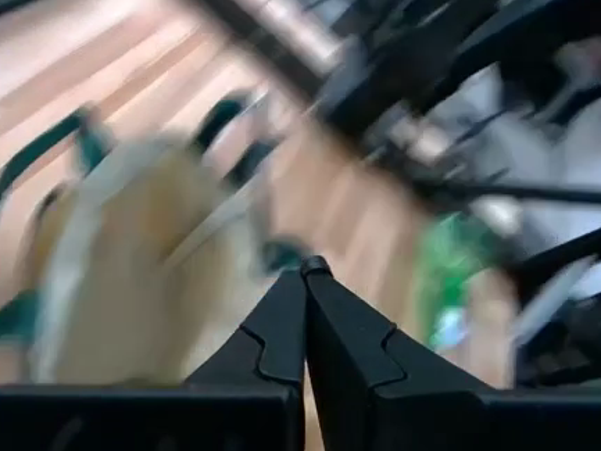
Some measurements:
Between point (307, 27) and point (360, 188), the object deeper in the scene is point (307, 27).
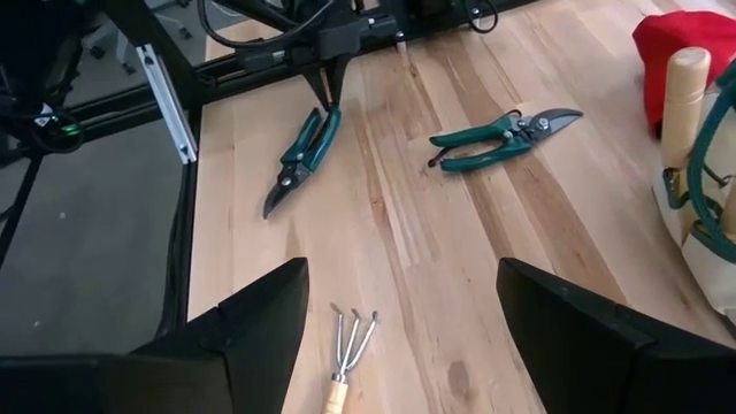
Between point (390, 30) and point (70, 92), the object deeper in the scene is point (70, 92).
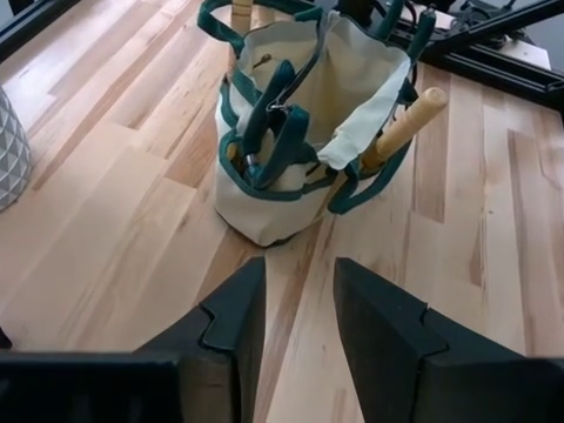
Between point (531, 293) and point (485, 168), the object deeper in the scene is point (485, 168).
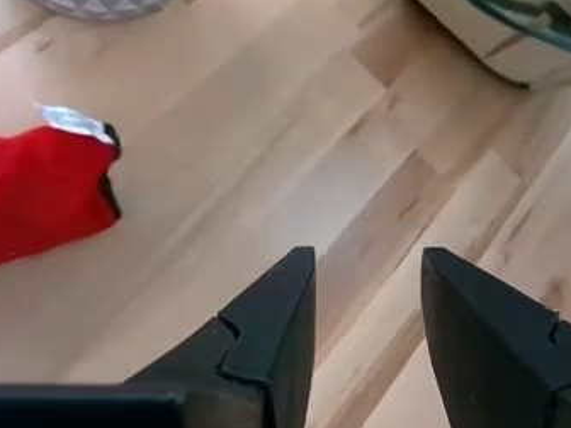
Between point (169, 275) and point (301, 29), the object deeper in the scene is point (301, 29).
